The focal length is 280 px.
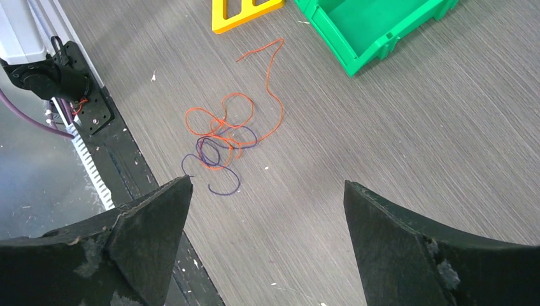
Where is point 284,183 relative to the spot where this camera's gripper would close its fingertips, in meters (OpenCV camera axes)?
(0.024, 0.030, 0.293)

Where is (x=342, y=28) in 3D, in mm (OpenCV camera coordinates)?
(109, -193, 421)

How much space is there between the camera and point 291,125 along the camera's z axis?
0.441 meters

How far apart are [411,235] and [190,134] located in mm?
456

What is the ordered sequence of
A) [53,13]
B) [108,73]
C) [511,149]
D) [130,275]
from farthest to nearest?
[53,13]
[108,73]
[511,149]
[130,275]

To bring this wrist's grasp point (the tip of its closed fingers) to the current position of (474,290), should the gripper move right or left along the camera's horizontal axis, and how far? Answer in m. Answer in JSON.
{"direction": "right", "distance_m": 0.046}

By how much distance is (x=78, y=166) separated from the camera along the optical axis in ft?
1.833

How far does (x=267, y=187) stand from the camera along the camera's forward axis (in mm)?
450

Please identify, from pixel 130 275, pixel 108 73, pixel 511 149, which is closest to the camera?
pixel 130 275

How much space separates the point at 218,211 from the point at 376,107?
0.305 m

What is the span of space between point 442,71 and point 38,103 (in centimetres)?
78.2

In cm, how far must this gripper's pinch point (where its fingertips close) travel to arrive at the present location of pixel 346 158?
29.2

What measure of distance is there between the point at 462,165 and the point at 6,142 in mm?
899

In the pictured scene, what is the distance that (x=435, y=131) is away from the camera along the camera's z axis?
385 millimetres

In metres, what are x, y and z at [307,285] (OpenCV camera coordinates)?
(0.057, 0.205, 0.428)

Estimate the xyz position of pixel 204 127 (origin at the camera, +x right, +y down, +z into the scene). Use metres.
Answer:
(-0.118, -0.046, 0.484)

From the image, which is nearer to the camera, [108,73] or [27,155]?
[108,73]

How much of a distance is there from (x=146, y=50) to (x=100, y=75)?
11.9 cm

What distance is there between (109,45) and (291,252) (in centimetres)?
52.9

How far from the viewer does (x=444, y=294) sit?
65mm

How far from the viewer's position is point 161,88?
0.511m

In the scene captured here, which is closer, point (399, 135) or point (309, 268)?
point (399, 135)

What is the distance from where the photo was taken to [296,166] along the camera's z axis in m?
0.438

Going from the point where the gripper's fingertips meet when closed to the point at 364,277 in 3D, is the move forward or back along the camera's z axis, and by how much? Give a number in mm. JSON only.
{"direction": "back", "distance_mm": 31}

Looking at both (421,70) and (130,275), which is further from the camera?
(421,70)

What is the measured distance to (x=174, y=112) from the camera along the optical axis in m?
0.501

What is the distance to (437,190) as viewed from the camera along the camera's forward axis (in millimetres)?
382
